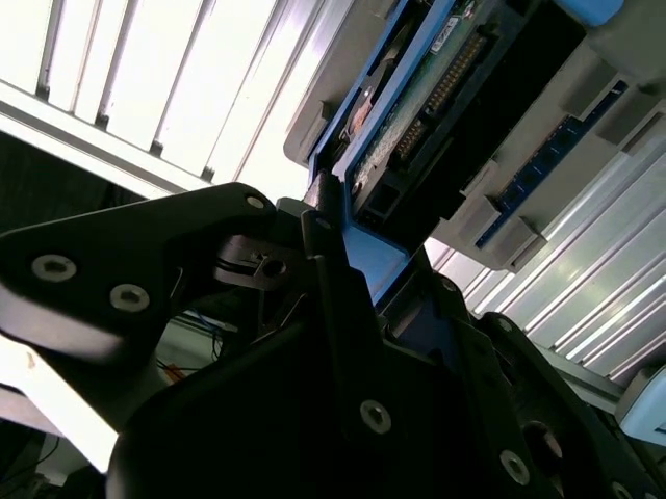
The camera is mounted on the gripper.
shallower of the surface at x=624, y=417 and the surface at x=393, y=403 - The surface at x=393, y=403
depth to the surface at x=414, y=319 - 4.7 inches
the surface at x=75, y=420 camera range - 2.5 inches
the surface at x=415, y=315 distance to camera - 4.8 inches
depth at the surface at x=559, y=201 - 12.1 inches
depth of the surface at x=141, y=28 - 10.1 inches
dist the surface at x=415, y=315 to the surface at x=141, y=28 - 9.9 inches
